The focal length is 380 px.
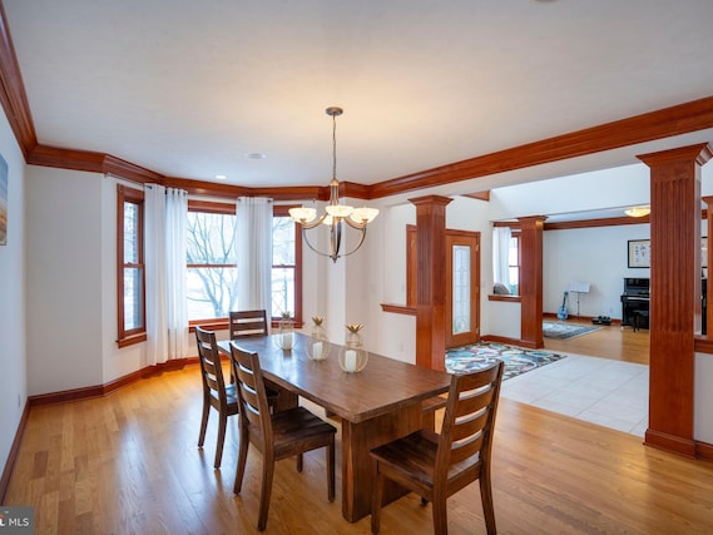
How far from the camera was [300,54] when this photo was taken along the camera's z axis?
203 centimetres

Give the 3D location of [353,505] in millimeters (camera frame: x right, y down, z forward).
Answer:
(-15, 1304, 2088)

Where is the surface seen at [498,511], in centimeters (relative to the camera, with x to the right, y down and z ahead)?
(81, 141, 221)

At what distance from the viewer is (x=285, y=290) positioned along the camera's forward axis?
562cm

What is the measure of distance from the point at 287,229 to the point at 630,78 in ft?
14.1

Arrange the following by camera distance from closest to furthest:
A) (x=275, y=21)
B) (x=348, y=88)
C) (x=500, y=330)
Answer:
(x=275, y=21)
(x=348, y=88)
(x=500, y=330)

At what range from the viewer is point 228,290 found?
5.41 metres

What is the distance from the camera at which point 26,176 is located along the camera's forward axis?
352cm

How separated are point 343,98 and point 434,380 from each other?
75.5 inches

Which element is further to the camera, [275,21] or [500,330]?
[500,330]

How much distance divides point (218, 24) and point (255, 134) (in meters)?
1.49

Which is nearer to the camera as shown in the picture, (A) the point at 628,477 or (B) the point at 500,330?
(A) the point at 628,477

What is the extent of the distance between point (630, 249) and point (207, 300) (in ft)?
30.9

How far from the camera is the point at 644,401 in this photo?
4.01 m

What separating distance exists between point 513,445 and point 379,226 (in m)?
3.18

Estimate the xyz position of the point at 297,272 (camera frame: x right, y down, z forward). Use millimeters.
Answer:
(-867, 73, 5568)

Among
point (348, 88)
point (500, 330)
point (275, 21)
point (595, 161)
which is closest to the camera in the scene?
point (275, 21)

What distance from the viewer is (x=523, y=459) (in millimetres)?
2827

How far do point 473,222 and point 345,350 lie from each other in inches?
199

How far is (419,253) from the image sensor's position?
15.7 feet

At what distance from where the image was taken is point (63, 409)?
3597 millimetres

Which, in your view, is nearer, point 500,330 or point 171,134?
point 171,134

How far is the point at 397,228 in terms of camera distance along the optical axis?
19.4 ft
